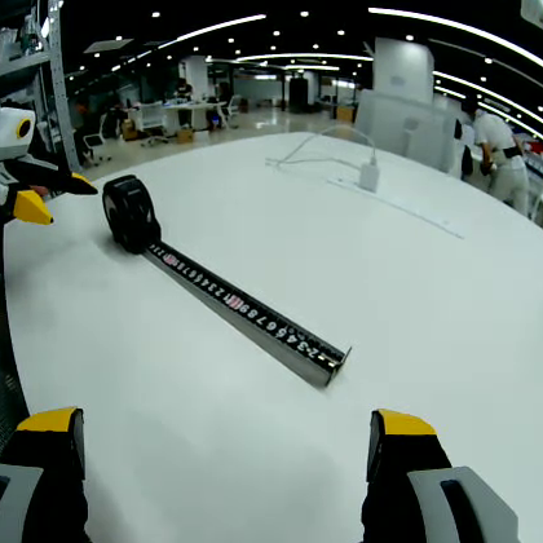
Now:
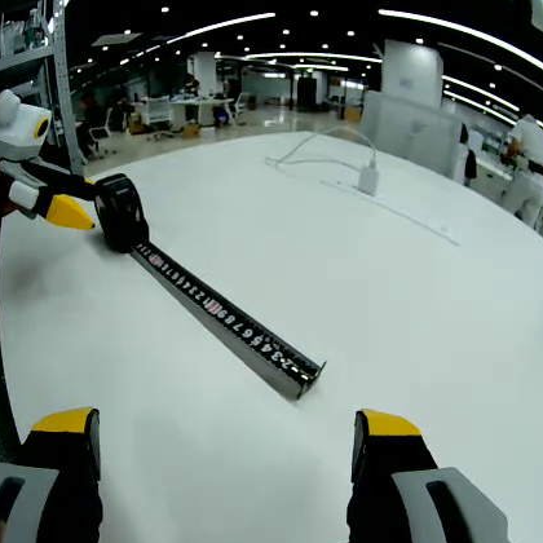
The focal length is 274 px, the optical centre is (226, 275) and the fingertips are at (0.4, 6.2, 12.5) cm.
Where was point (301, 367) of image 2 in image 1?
[328, 355]
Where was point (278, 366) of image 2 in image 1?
[305, 355]
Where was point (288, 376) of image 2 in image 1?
[317, 364]
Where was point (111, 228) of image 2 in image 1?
[121, 229]
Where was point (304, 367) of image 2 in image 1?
[330, 355]
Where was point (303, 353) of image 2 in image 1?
[328, 342]
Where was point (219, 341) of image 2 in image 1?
[242, 335]
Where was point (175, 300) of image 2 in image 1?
[193, 297]
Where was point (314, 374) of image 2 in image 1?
[340, 361]
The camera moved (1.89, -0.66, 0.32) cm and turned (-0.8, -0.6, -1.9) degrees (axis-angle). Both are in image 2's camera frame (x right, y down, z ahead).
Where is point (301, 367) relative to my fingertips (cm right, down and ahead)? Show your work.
In image 1: (328, 355)
Lens distortion: too large to triangulate
Depth ≈ 17.2 cm
Right of the camera ≈ 5.0 cm
Down from the camera ≈ 6.2 cm
Offset = (right, down, depth) − fingertips = (5.0, 6.2, 17.2) − (0.4, 6.2, 12.5) = (4.6, 0.0, 4.7) cm
Between the fingers? no
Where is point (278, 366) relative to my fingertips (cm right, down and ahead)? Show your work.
In image 1: (305, 355)
Lens distortion: too large to triangulate
Depth ≈ 17.6 cm
Right of the camera ≈ 3.5 cm
Down from the camera ≈ 6.1 cm
Offset = (right, down, depth) − fingertips = (3.5, 6.1, 17.6) − (0.4, 6.2, 12.5) = (3.1, -0.1, 5.1) cm
Between the fingers? no
